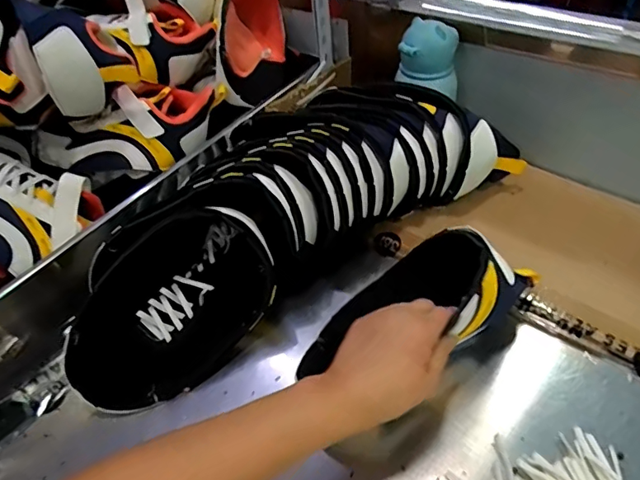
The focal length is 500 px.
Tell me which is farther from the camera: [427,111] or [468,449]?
[427,111]

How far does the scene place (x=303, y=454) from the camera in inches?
13.70

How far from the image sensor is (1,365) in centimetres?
52.6

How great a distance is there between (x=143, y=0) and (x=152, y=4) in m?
0.02

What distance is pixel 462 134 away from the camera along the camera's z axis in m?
0.57

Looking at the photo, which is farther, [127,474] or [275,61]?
[275,61]

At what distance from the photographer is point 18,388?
51.6cm

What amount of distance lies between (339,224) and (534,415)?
0.882 ft

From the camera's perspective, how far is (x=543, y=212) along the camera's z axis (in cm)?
62.7

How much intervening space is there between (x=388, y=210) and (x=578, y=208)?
0.24 metres

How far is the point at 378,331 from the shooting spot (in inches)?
15.54

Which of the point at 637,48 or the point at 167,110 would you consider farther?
the point at 167,110

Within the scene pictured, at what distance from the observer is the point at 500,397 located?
1.493 feet

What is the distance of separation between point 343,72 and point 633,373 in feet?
1.84

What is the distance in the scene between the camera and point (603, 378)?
464 mm

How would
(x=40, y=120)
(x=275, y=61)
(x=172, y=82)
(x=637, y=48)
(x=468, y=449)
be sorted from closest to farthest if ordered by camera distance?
(x=468, y=449), (x=637, y=48), (x=40, y=120), (x=172, y=82), (x=275, y=61)

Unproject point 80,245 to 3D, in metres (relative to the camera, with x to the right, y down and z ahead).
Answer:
(-0.252, 0.006, 0.533)

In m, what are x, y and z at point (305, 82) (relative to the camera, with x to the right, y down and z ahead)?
(-0.020, -0.224, 0.711)

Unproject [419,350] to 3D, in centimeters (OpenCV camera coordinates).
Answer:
(7.5, 8.3, 37.6)

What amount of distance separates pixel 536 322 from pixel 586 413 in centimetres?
9.8

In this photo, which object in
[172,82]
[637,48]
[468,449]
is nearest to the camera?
[468,449]

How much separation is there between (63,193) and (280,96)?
0.30m

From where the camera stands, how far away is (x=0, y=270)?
0.55 metres
